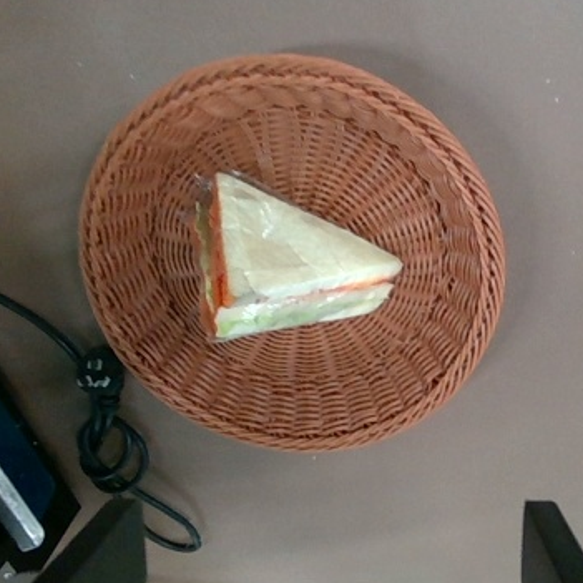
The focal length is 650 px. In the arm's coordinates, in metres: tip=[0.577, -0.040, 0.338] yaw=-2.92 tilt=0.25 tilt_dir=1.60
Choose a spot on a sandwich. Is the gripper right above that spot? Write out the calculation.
Sandwich: at (279, 269)
Going straight down, the gripper lands at: (387, 198)
Error right in the picture ≈ -0.063 m
Error up in the picture ≈ -0.023 m
Picture right, in the arm's axes = (cos(yaw), sin(yaw)) = (cos(-2.92), sin(-2.92)) = (-0.976, -0.220)
Picture up, in the arm's axes = (-sin(yaw), cos(yaw)) = (0.220, -0.976)
Move = error right * picture right + error up * picture up = -0.063 * (-0.976, -0.220) + (-0.023) * (0.220, -0.976) = (0.056, 0.036) m
New position = tip + move = (0.577, -0.040) + (0.056, 0.036) = (0.633, -0.004) m
Distance to move = sqrt(0.056^2 + 0.036^2) = 0.067 m
Lined up (within 0.02 m)? 0.067 >= 0.02, so no
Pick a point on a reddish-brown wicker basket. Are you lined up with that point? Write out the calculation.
Reddish-brown wicker basket: at (313, 128)
Going straight down, the gripper lands at: (387, 198)
Error right in the picture ≈ -0.051 m
Error up in the picture ≈ 0.048 m
Picture right, in the arm's axes = (cos(yaw), sin(yaw)) = (cos(-2.92), sin(-2.92)) = (-0.976, -0.220)
Picture up, in the arm's axes = (-sin(yaw), cos(yaw)) = (0.220, -0.976)
Move = error right * picture right + error up * picture up = -0.051 * (-0.976, -0.220) + 0.048 * (0.220, -0.976) = (0.060, -0.036) m
New position = tip + move = (0.577, -0.040) + (0.060, -0.036) = (0.637, -0.076) m
Distance to move = sqrt(0.060^2 + (-0.036)^2) = 0.070 m
Lined up (within 0.02 m)? 0.070 >= 0.02, so no
